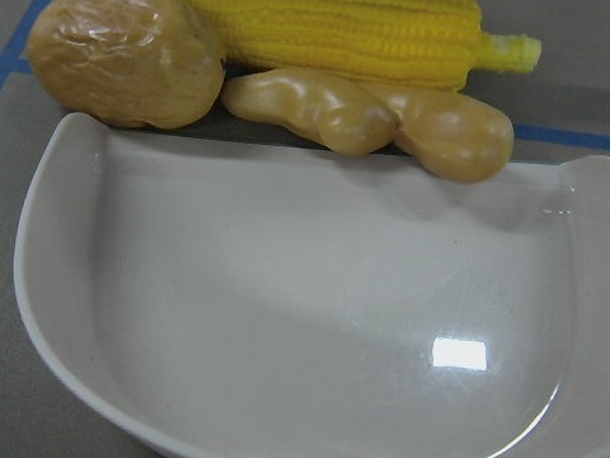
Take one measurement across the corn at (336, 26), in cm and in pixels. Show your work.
Actual size ≈ 16.3 cm
Endpoints: (197, 10), (539, 51)
Apparent size = sqrt((539 - 197)^2 + (51 - 10)^2) = 344 px
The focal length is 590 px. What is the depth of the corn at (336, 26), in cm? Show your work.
Distance = focal length * actual size / apparent size = 590 * 16.3 / 344 = 28.0 cm
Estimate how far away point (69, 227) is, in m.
0.248
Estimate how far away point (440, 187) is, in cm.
27.0
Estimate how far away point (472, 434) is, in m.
0.209
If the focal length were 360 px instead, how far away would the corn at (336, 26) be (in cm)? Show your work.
Distance = focal length * actual size / apparent size = 360 * 16.3 / 344 = 17.1 cm
